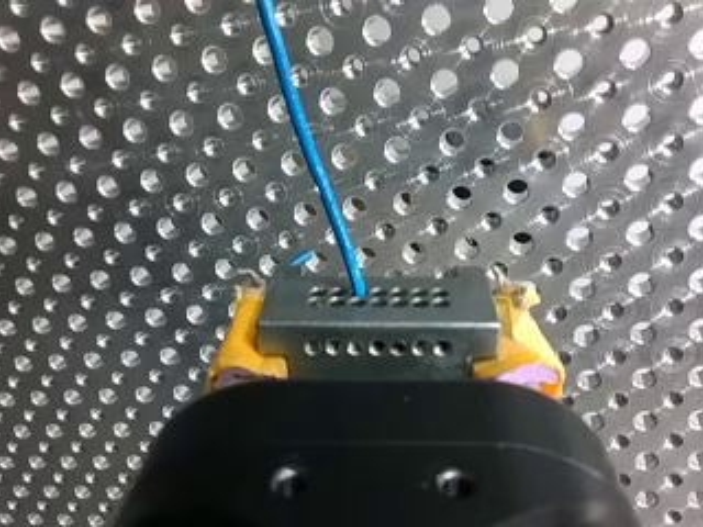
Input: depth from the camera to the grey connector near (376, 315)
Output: 11.8 centimetres
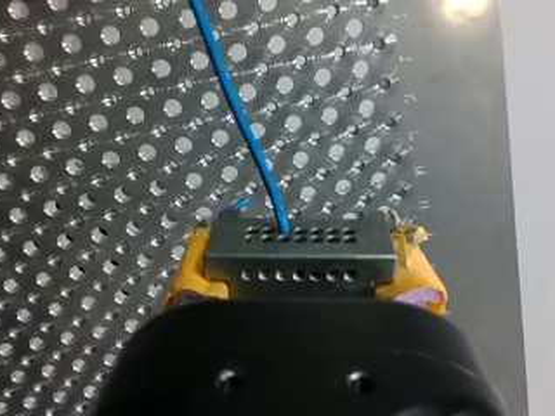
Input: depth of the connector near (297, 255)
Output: 11.7 centimetres
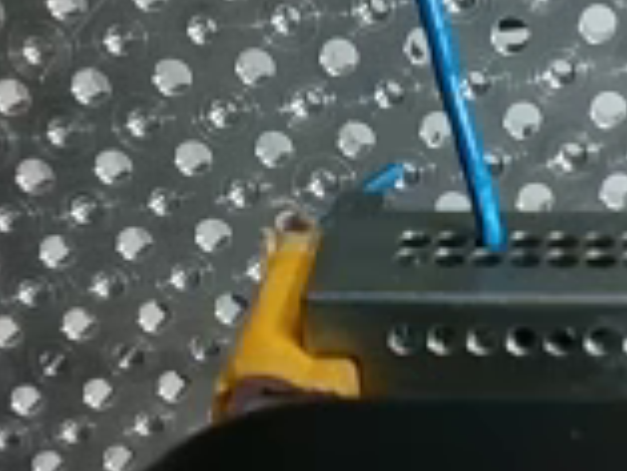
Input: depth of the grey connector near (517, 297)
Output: 11.6 centimetres
